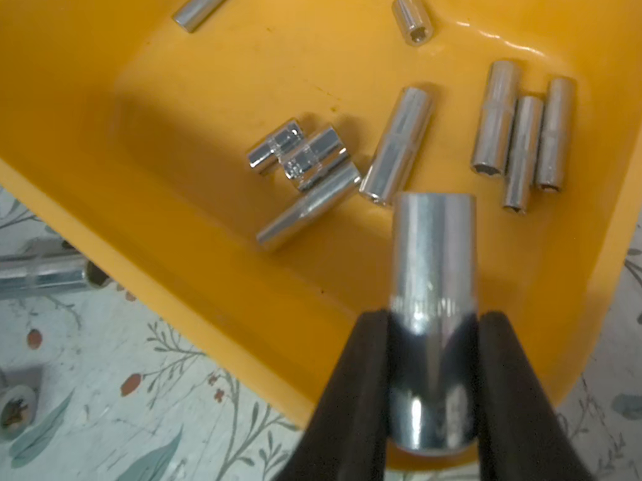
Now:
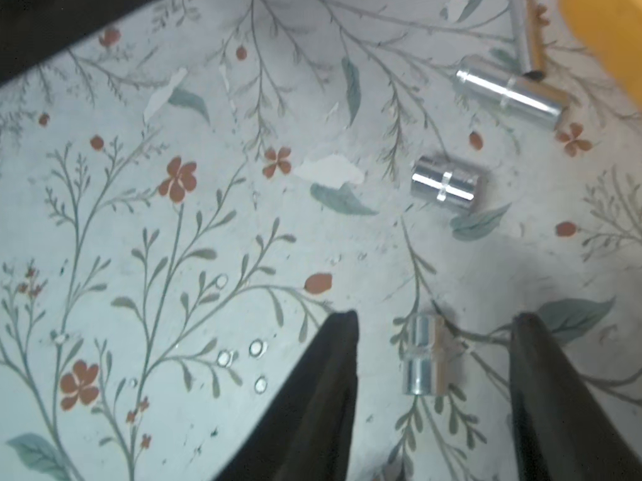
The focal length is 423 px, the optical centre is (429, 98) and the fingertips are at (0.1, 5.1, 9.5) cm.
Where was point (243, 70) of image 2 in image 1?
out of view
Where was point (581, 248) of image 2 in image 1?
[147, 396]
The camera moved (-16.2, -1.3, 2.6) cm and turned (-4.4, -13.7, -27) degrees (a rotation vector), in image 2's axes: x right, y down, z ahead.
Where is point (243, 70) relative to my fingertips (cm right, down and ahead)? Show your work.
Match in image 1: out of view, so can't triangulate
Depth by eye ~ 22.0 cm
Right of the camera = (x - centre x) * depth / focal length = (243 - 429) * 22.0 / 423 = -9.7 cm
Down from the camera = (y - centre y) * depth / focal length = (70 - 98) * 22.0 / 423 = -1.5 cm
From the fingertips = (right, down, depth) - fingertips = (-9.7, -1.5, 22.0) - (0.1, 5.1, 9.5) = (-9.8, -6.6, 12.5) cm
Between the fingers? no
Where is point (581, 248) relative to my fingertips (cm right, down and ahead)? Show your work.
Match in image 1: (147, 396)
Lens distortion: small
With the camera's turn undone = (147, 396) rotated by (4.4, 13.7, 27) degrees = (203, 205)
Parallax in x = 203 - 581 = -378 px
Pixels from centre = 203 - 429 = -226 px
Depth = (focal length * move right - pixels from centre * move ahead) / parallax = (423 * (-16.2) - (-226) * 2.6) / (-378) = (-6852.6 - (-587.6)) / (-378) = -6265 / (-378) = 16.6 cm
Right of the camera ~ 6.0 cm
Down from the camera ~ 5.5 cm
From the fingertips = (right, down, depth) - fingertips = (6.0, 5.5, 16.6) - (0.1, 5.1, 9.5) = (5.9, 0.4, 7.1) cm
Between the fingers? no
